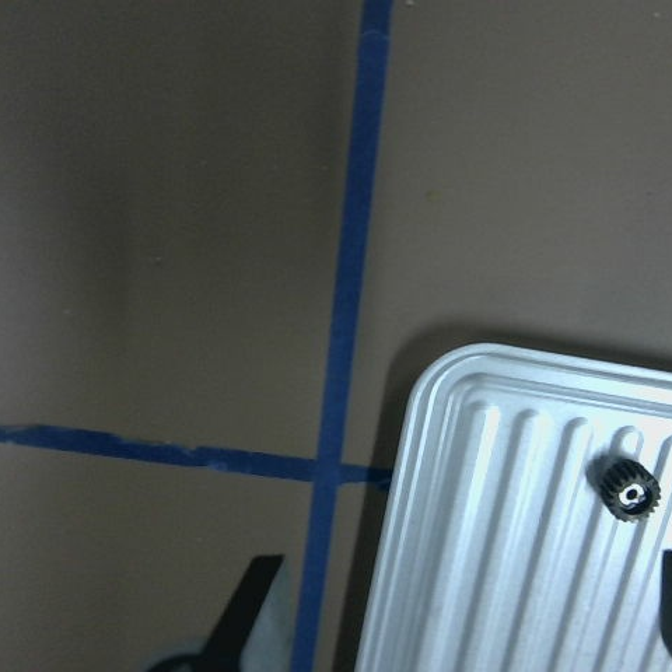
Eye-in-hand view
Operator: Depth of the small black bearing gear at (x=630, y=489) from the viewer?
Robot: About 10 inches.
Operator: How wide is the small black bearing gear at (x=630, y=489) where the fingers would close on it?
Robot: Looks like 1 inch.
